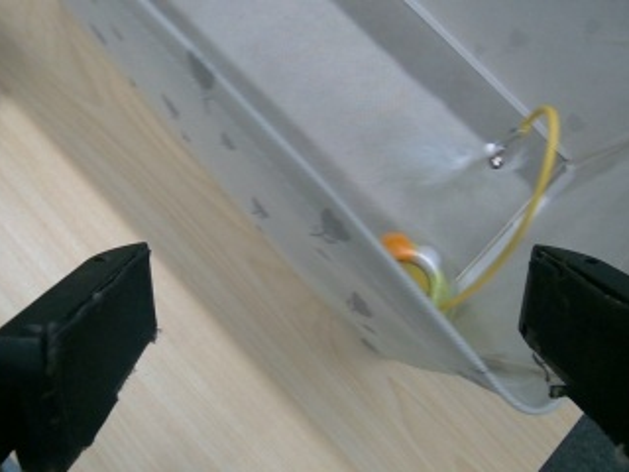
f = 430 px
Operator: hey which is further back, the spot at (400, 288) or the spot at (116, 187)
a: the spot at (400, 288) b: the spot at (116, 187)
Robot: b
Operator: What is the distance between the camera and the spot at (386, 358)?
a: 0.61 meters b: 0.37 meters
Robot: b
Operator: Report the depth value at the spot at (56, 256).
a: 0.16 meters b: 0.24 meters c: 0.52 meters d: 0.35 meters
Robot: d
Operator: camera to the spot at (343, 91) distance pls
a: 0.87 meters b: 0.41 meters c: 0.60 meters d: 0.28 meters
Robot: b
Operator: What distance separates the spot at (93, 61) from the camera?
a: 0.39 meters b: 0.16 meters c: 0.25 meters d: 0.10 meters
Robot: a
Operator: Find the distance between the spot at (91, 118) and the camera.
a: 0.25 meters b: 0.38 meters
Robot: b
Operator: Taking depth into account, what's the distance between the spot at (56, 256) and the spot at (116, 187)?
a: 0.08 meters b: 0.16 meters
Robot: a
